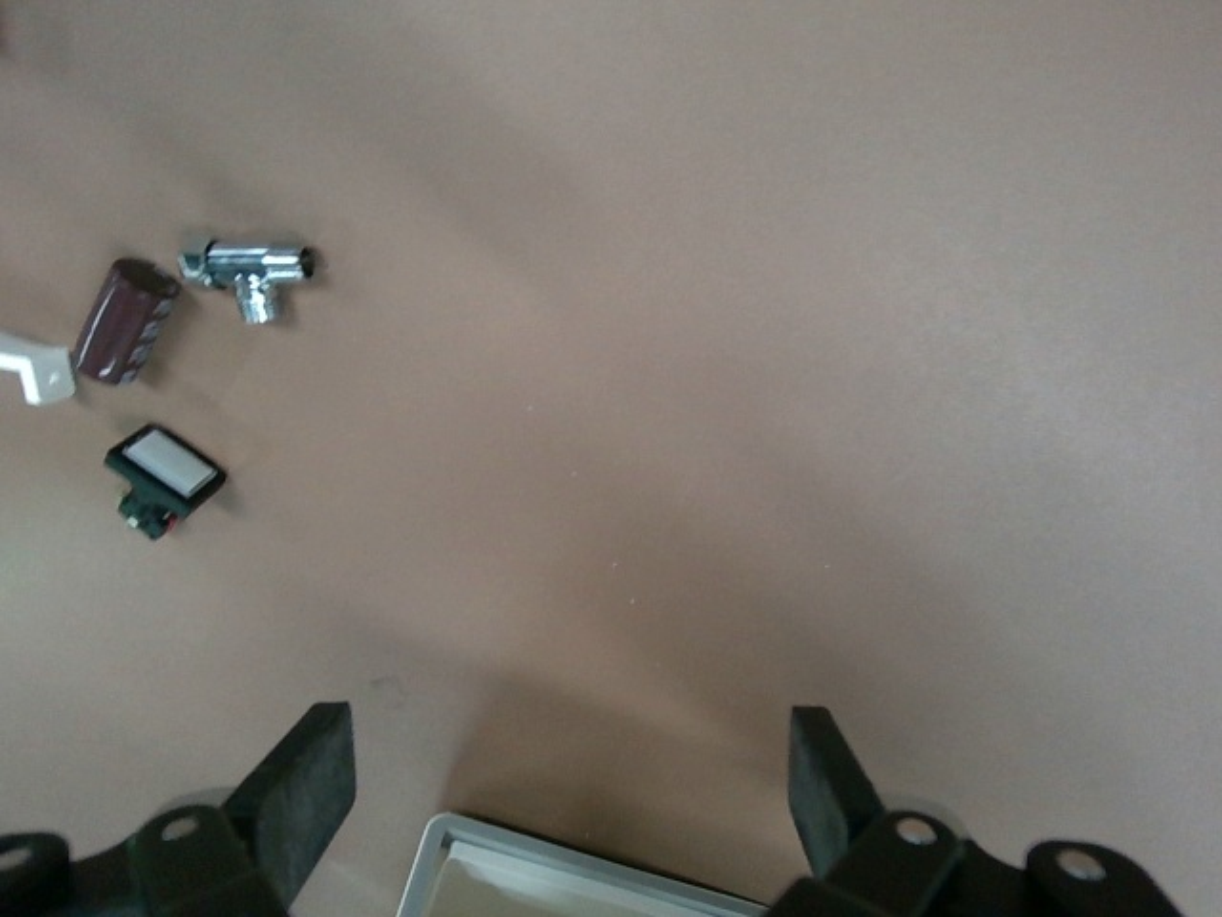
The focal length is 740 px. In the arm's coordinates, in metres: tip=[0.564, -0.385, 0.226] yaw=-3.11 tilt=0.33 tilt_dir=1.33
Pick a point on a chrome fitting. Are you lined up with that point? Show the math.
Chrome fitting: at (249, 266)
Where the gripper would land: (637, 408)
Gap right in the picture ≈ -0.182 m
Gap up in the picture ≈ 0.075 m
Picture right, in the arm's axes = (cos(yaw), sin(yaw)) = (cos(-3.11), sin(-3.11)) = (-1.000, -0.032)
Picture up, in the arm's axes = (-sin(yaw), cos(yaw)) = (0.032, -1.000)
Move = gap right × picture right + gap up × picture up = -0.182 × (-1.000, -0.032) + 0.075 × (0.032, -1.000) = (0.184, -0.069) m
Goal = tip + move = (0.564, -0.385) + (0.184, -0.069) = (0.748, -0.454) m
Length of the move = √(0.184² + (-0.069)²) = 0.197 m
Lined up (within 0.02 m)? 0.197 ≥ 0.02, so no
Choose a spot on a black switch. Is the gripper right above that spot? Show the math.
Black switch: at (168, 474)
Where the gripper would land: (637, 408)
Gap right in the picture ≈ -0.249 m
Gap up in the picture ≈ -0.032 m
Picture right, in the arm's axes = (cos(yaw), sin(yaw)) = (cos(-3.11), sin(-3.11)) = (-1.000, -0.032)
Picture up, in the arm's axes = (-sin(yaw), cos(yaw)) = (0.032, -1.000)
Move = gap right × picture right + gap up × picture up = -0.249 × (-1.000, -0.032) + (-0.032) × (0.032, -1.000) = (0.248, 0.040) m
Goal = tip + move = (0.564, -0.385) + (0.248, 0.040) = (0.812, -0.345) m
Length of the move = √(0.248² + 0.040²) = 0.251 m
Lined up (within 0.02 m)? 0.251 ≥ 0.02, so no
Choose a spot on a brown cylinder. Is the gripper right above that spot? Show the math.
Brown cylinder: at (126, 319)
Where the gripper would land: (637, 408)
Gap right in the picture ≈ -0.250 m
Gap up in the picture ≈ 0.050 m
Picture right, in the arm's axes = (cos(yaw), sin(yaw)) = (cos(-3.11), sin(-3.11)) = (-1.000, -0.032)
Picture up, in the arm's axes = (-sin(yaw), cos(yaw)) = (0.032, -1.000)
Move = gap right × picture right + gap up × picture up = -0.250 × (-1.000, -0.032) + 0.050 × (0.032, -1.000) = (0.252, -0.042) m
Goal = tip + move = (0.564, -0.385) + (0.252, -0.042) = (0.816, -0.427) m
Length of the move = √(0.252² + (-0.042)²) = 0.255 m
Lined up (within 0.02 m)? 0.255 ≥ 0.02, so no
